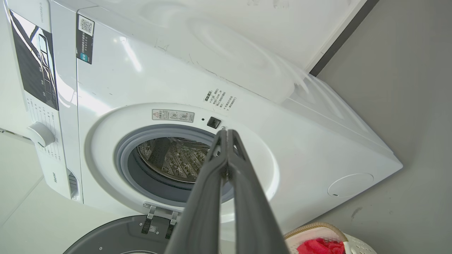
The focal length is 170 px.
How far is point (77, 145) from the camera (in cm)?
38.1
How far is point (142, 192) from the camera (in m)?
0.520
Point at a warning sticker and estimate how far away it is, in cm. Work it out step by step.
Pixel: (160, 114)
Edges: (152, 114), (193, 116)
Apparent size = √((193 − 152)² + (116 − 114)²) = 41 px
Actual size ≈ 8.1 cm
Depth = focal length × actual size / apparent size = 170 × 8.1 / 41 = 33.6 cm
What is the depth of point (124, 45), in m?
0.245
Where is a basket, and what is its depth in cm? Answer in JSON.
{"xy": [316, 230], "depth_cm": 43.3}
